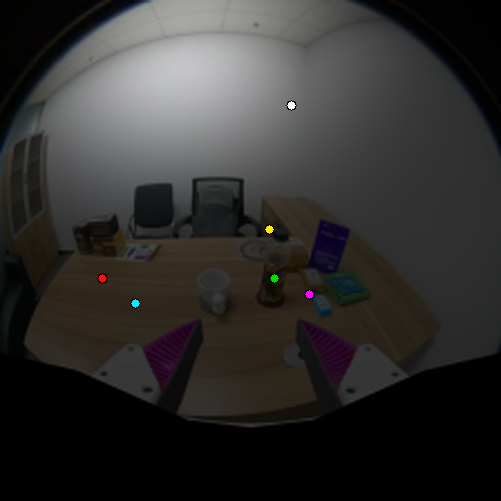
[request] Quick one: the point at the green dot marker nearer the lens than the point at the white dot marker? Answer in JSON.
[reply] {"answer": true}
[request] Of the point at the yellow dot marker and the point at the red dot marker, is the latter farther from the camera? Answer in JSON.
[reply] {"answer": false}
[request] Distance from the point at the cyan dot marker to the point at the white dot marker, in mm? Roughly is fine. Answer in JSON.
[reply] {"answer_mm": 2041}
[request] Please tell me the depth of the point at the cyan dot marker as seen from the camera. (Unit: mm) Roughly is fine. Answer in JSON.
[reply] {"answer_mm": 509}
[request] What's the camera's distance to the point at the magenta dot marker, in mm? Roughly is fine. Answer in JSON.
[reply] {"answer_mm": 626}
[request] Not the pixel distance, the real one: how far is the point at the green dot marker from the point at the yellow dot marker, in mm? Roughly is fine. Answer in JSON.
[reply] {"answer_mm": 972}
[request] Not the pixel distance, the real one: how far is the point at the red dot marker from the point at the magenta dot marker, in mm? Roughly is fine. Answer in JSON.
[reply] {"answer_mm": 766}
